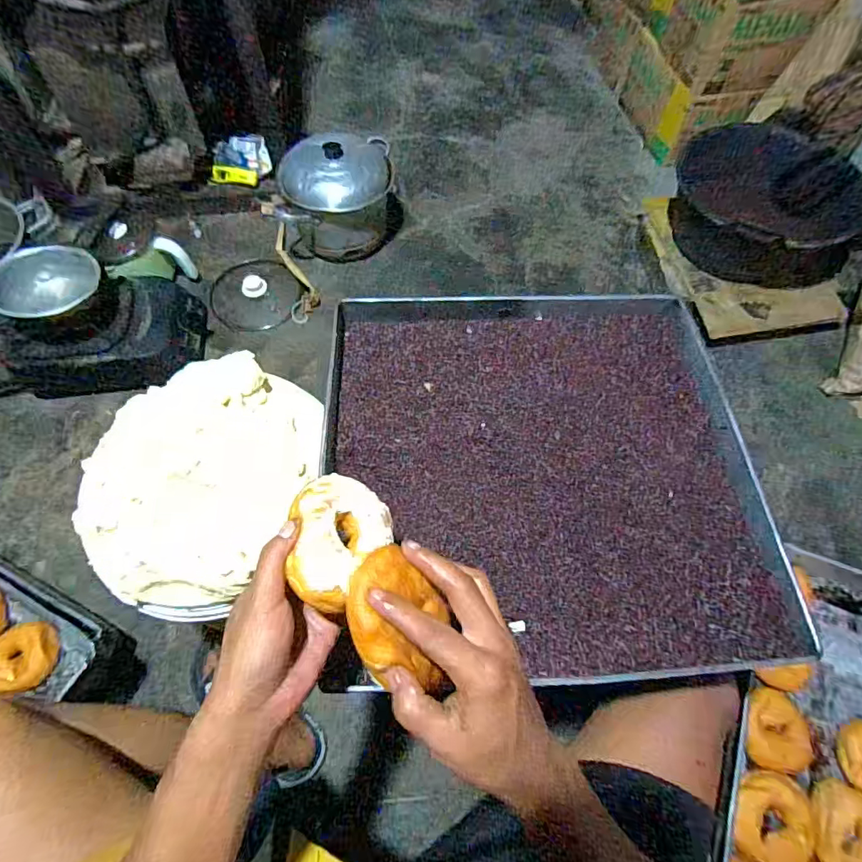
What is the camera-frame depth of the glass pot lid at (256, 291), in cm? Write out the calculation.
Edges: (209, 294), (302, 294)
Real size parallel to the image plane: about 22.6 cm
Apparent size = 302 - 209 = 93 px
Focal length: about 490 px
Depth = focal length * real size / apparent size = 490 * 22.6 / 93 = 119.1 cm
